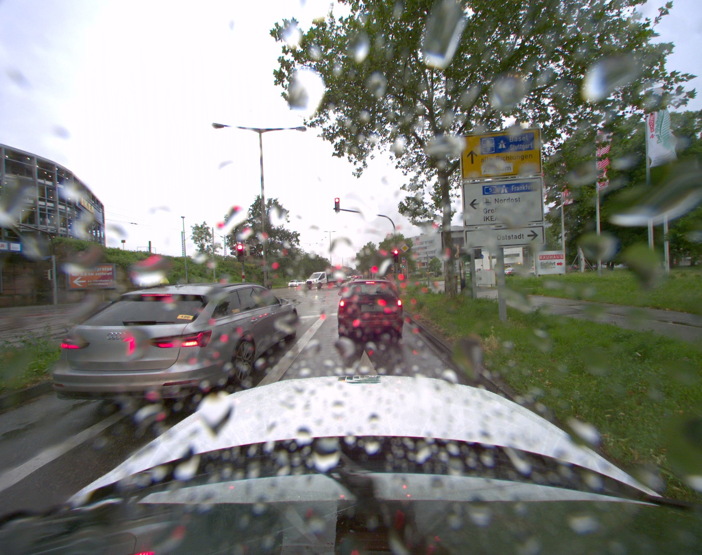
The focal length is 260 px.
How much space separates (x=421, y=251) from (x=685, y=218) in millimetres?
7681

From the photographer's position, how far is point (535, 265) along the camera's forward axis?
2280cm

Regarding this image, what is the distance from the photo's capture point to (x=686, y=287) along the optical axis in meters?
11.4

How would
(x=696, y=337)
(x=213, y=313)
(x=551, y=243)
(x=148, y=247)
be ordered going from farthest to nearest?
(x=148, y=247) → (x=551, y=243) → (x=696, y=337) → (x=213, y=313)

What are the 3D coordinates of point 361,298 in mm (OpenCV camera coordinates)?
(129, 516, 6210)

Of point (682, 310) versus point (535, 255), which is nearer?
point (682, 310)

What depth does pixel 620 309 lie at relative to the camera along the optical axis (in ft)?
28.0

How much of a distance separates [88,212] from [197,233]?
52253 mm

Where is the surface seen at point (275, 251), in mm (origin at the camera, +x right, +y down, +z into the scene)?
(-18492, -5496, 60658)

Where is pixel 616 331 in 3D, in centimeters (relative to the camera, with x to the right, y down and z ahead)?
(485, 102, 490)

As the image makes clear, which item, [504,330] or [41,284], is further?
[41,284]

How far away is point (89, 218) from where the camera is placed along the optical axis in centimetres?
7401

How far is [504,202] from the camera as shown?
6.70m

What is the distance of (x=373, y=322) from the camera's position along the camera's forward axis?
20.0 feet

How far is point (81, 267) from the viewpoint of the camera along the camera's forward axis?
28831 mm

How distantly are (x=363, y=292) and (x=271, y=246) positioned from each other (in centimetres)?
5845

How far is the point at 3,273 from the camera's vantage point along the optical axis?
25905mm

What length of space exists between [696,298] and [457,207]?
30.6 ft

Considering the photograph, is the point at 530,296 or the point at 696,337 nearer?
the point at 696,337

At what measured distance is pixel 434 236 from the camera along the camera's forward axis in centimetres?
716

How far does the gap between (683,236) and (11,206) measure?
295 ft

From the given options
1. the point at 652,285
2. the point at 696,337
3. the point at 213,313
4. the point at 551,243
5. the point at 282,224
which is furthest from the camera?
the point at 282,224

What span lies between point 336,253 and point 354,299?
44.6 inches
